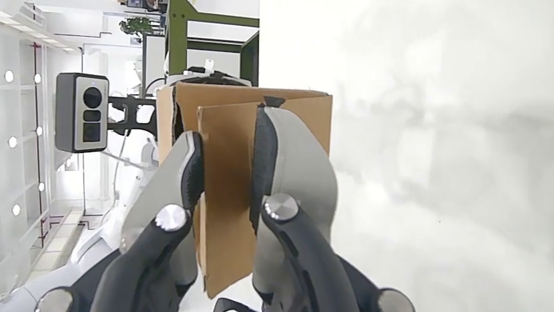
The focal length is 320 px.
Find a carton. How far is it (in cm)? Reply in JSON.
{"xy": [222, 113], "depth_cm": 12.6}
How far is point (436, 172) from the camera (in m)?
0.268
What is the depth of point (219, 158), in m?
0.128
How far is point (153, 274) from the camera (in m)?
0.074
